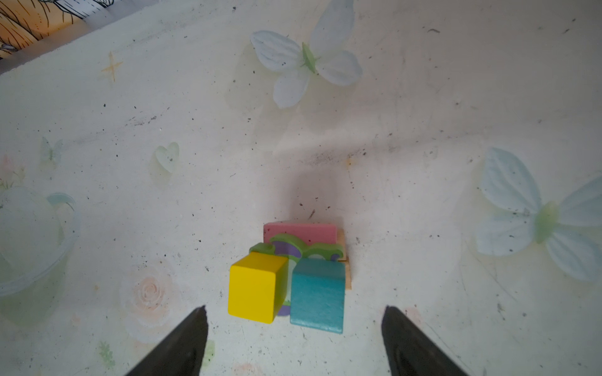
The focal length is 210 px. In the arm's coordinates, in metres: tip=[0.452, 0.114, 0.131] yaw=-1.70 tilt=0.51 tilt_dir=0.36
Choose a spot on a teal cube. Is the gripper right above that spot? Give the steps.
Teal cube: at (317, 295)
Where the gripper would land: (305, 292)
Error right in the image ~ 0.007 m
Error up in the image ~ -0.001 m
Image right, in the arm's axes = (cos(yaw), sin(yaw)) = (cos(-1.70), sin(-1.70)) = (-0.129, -0.992)
Image up, in the arm's axes = (-sin(yaw), cos(yaw)) = (0.992, -0.129)
Move = error right * image right + error up * image up = 0.007 * (-0.129, -0.992) + (-0.001) * (0.992, -0.129) = (-0.002, -0.007) m
Goal = tip + move = (0.452, 0.114) + (-0.002, -0.007) = (0.450, 0.107) m
Length of the move = sqrt((-0.002)**2 + (-0.007)**2) = 0.007 m
Lined up (within 0.02 m)? 0.007 < 0.02, so yes
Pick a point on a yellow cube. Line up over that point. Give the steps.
Yellow cube: at (254, 286)
Where the gripper would land: (305, 292)
Error right in the image ~ -0.031 m
Error up in the image ~ 0.001 m
Image right, in the arm's axes = (cos(yaw), sin(yaw)) = (cos(-1.70), sin(-1.70)) = (-0.129, -0.992)
Image up, in the arm's axes = (-sin(yaw), cos(yaw)) = (0.992, -0.129)
Move = error right * image right + error up * image up = -0.031 * (-0.129, -0.992) + 0.001 * (0.992, -0.129) = (0.005, 0.031) m
Goal = tip + move = (0.452, 0.114) + (0.005, 0.031) = (0.457, 0.145) m
Length of the move = sqrt(0.005**2 + 0.031**2) = 0.031 m
Lined up before the move (within 0.02 m)? 0.031 >= 0.02, so no
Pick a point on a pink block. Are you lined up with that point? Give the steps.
Pink block: at (299, 232)
Where the gripper would land: (305, 292)
Error right in the image ~ -0.014 m
Error up in the image ~ 0.023 m
Image right, in the arm's axes = (cos(yaw), sin(yaw)) = (cos(-1.70), sin(-1.70)) = (-0.129, -0.992)
Image up, in the arm's axes = (-sin(yaw), cos(yaw)) = (0.992, -0.129)
Move = error right * image right + error up * image up = -0.014 * (-0.129, -0.992) + 0.023 * (0.992, -0.129) = (0.025, 0.011) m
Goal = tip + move = (0.452, 0.114) + (0.025, 0.011) = (0.477, 0.125) m
Length of the move = sqrt(0.025**2 + 0.011**2) = 0.027 m
Lined up (within 0.02 m)? 0.027 >= 0.02, so no
